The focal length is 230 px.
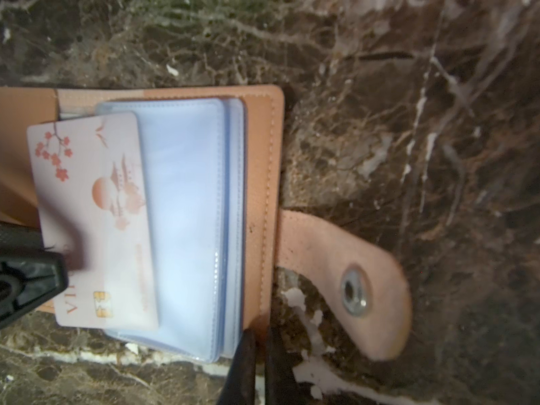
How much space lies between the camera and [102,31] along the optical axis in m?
0.10

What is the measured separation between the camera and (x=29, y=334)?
122mm

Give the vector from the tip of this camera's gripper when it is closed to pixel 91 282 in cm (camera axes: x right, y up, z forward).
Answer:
(-7.3, 2.1, 0.2)

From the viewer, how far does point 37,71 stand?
106 mm

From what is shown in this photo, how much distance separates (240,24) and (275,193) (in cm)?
6.2

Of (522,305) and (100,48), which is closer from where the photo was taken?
(522,305)

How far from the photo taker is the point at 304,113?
0.09 metres

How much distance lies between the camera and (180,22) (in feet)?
0.30

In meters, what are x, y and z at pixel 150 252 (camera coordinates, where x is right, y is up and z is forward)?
(-0.049, -0.019, 0.090)

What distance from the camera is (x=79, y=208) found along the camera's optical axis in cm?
9.2

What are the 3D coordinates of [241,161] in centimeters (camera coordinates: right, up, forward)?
(-1.1, 1.4, 8.4)

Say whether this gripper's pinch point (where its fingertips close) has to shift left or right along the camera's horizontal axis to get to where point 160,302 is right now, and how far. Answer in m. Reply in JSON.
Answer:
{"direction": "left", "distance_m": 0.040}

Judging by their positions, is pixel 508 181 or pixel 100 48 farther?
pixel 100 48

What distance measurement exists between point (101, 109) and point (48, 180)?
37 mm

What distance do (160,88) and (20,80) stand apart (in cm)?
7.9

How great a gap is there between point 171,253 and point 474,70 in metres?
0.12

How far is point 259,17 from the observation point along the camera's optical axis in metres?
0.09

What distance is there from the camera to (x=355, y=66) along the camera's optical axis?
3.24 inches

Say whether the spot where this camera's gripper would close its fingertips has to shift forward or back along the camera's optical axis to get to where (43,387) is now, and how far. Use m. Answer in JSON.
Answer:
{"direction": "forward", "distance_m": 0.030}

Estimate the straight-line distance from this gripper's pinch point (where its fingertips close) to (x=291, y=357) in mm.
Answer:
17

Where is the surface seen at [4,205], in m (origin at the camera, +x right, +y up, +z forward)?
(-0.135, -0.001, 0.108)

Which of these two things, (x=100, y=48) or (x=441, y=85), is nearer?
(x=441, y=85)

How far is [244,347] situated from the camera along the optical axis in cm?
7.6

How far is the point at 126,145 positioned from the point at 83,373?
0.12 metres
